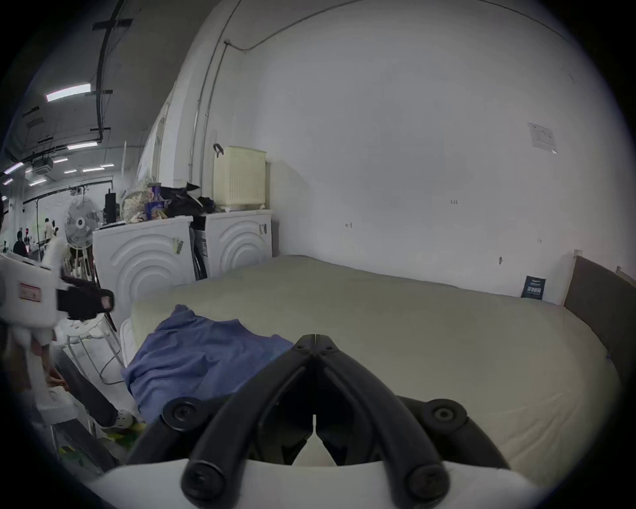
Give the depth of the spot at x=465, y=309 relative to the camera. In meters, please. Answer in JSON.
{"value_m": 0.616}
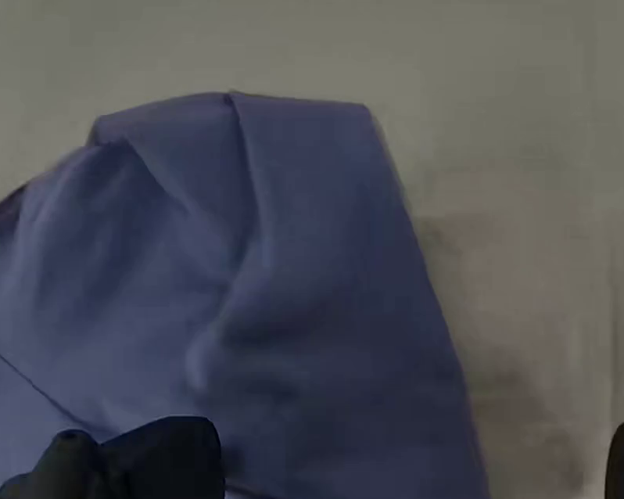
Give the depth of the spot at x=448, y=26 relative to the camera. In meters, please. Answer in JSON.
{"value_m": 0.159}
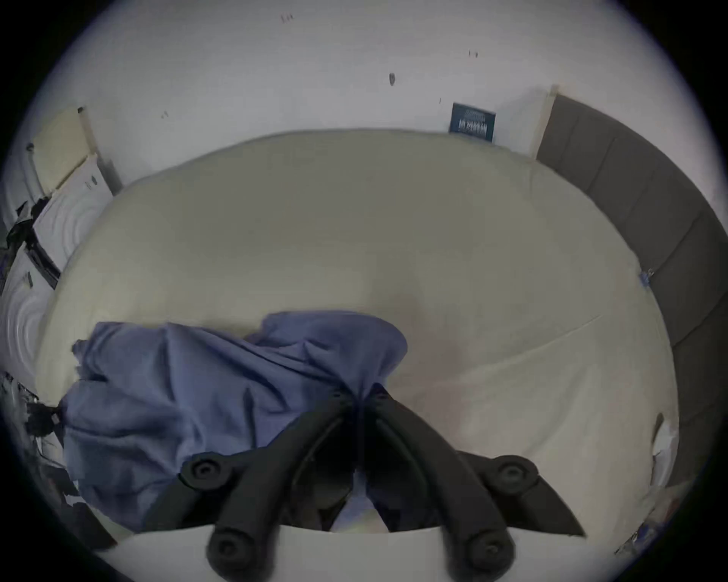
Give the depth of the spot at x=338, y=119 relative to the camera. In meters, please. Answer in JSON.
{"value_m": 0.616}
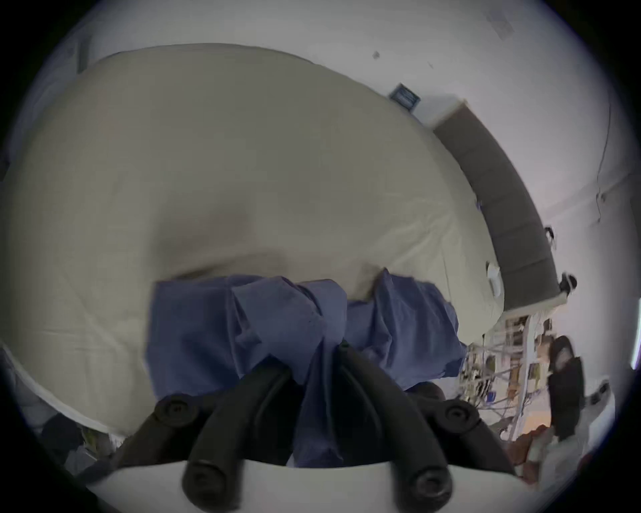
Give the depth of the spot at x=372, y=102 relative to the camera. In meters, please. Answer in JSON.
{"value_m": 0.586}
